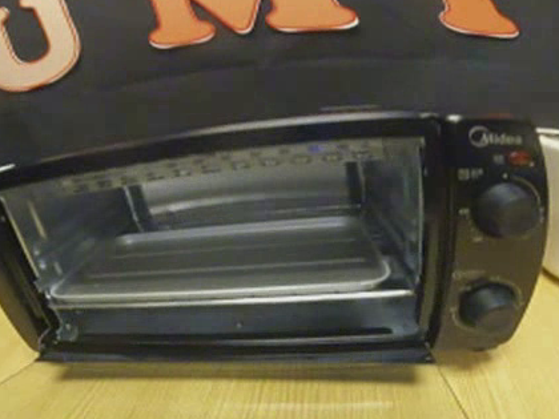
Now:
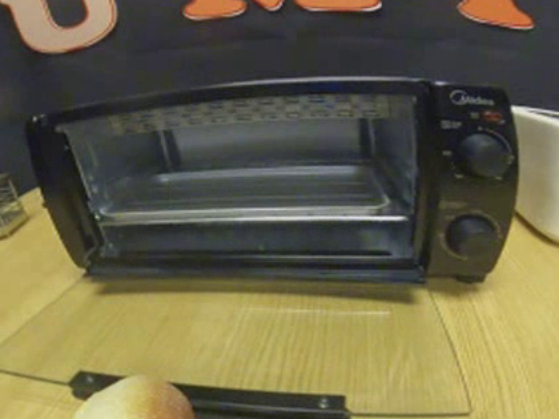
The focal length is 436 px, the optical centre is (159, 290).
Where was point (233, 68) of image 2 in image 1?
[206, 101]
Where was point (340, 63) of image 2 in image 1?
[320, 90]
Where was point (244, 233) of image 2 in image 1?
[217, 311]
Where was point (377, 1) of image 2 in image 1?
[353, 17]
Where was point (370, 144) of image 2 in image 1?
[360, 187]
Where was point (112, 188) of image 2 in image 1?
[68, 256]
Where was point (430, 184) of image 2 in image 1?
[440, 247]
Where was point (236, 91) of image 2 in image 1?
[197, 143]
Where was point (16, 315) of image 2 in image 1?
out of view
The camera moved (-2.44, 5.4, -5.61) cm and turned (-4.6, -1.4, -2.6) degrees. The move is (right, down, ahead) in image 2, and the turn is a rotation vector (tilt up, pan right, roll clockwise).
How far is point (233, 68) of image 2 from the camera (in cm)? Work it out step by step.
Same point in image 1: (206, 101)
Lens distortion: too large to triangulate
Depth ≈ 77.6 cm
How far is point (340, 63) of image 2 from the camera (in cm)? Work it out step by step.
Same point in image 1: (320, 90)
Lens distortion: too large to triangulate
Depth ≈ 68.7 cm
